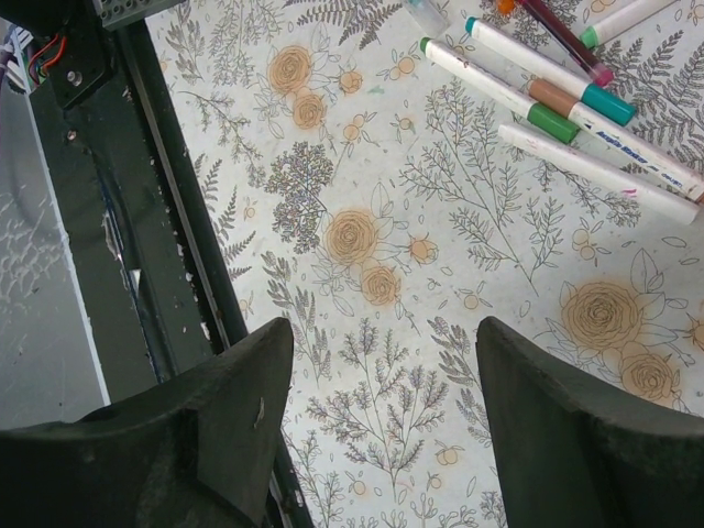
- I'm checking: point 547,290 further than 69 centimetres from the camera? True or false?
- false
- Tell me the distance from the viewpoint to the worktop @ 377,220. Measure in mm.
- about 335 millimetres
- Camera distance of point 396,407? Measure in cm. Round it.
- about 32 centimetres
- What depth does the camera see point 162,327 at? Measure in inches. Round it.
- about 16 inches
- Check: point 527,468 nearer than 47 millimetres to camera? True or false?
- false
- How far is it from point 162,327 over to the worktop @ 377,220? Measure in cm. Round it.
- about 21 centimetres
